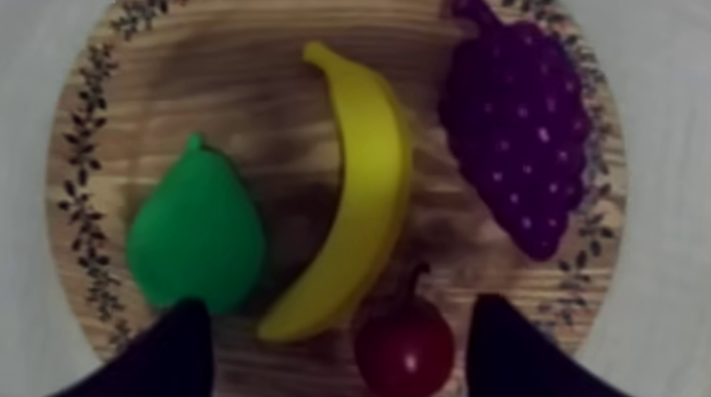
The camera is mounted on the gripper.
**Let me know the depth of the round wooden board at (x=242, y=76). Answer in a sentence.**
The distance from the camera to the round wooden board at (x=242, y=76) comes out to 31.5cm.

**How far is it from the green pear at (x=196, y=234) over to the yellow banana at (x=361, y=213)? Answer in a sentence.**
The distance separating the green pear at (x=196, y=234) and the yellow banana at (x=361, y=213) is roughly 7.5cm.

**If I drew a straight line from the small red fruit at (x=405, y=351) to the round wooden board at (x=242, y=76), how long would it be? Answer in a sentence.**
The Euclidean distance from the small red fruit at (x=405, y=351) to the round wooden board at (x=242, y=76) measures 16.1cm.

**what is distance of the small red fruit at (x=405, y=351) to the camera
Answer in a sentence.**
In camera coordinates, the small red fruit at (x=405, y=351) has a depth of 27.2cm.

